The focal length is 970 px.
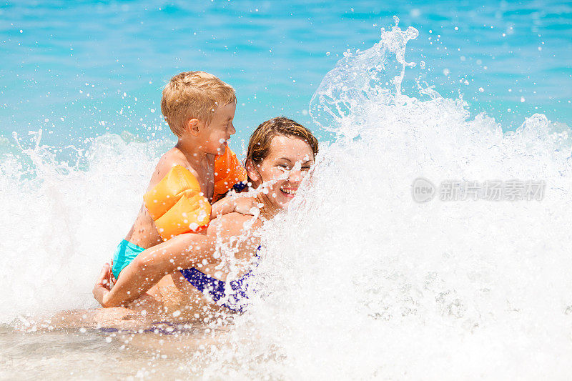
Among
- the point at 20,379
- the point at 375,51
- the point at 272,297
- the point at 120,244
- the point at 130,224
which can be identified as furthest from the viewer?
the point at 130,224

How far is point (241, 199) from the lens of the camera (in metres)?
7.28

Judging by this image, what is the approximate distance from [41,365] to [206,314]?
189cm

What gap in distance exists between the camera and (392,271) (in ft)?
22.6

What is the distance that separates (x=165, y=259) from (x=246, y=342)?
0.92m

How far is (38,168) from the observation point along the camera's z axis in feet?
30.1

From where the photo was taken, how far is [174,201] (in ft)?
21.6

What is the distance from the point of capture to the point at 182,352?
602 cm

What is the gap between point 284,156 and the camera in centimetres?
717

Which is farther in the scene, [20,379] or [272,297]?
[272,297]

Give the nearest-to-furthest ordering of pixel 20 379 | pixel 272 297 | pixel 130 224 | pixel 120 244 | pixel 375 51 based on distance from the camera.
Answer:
1. pixel 20 379
2. pixel 272 297
3. pixel 120 244
4. pixel 375 51
5. pixel 130 224

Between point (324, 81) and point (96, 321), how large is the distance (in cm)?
342

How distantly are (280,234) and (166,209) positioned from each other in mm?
872

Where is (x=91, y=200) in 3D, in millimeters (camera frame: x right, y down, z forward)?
(-2429, 125, 12125)

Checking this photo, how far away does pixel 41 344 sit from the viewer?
658cm

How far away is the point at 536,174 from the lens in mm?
8617

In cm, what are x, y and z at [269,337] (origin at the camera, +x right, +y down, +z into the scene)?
(-10, 92, 608)

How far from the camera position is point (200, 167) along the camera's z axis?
7465 mm

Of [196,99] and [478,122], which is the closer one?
[196,99]

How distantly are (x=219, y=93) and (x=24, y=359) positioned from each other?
2.36 m

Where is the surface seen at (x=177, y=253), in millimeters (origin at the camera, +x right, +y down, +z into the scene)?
(-724, 421, 6500)

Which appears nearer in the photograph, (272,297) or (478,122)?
(272,297)

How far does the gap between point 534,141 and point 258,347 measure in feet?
18.8
